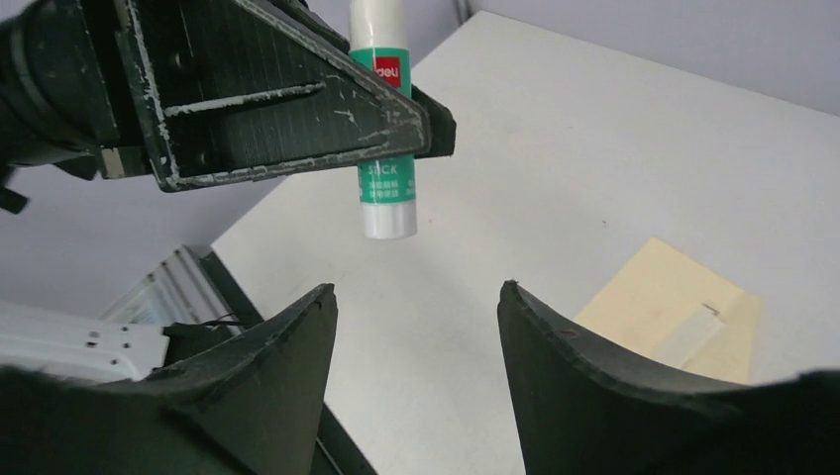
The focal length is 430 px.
Q: how far is the hand from the glue stick at the finger tips
A: 8.6 centimeters
Q: How far forward until the jaws are level with the small white cap @ (x=389, y=218)?
A: 1.4 centimeters
Q: how far do I still have to push forward to be even with the green label @ (x=386, y=175)
A: 2.2 centimeters
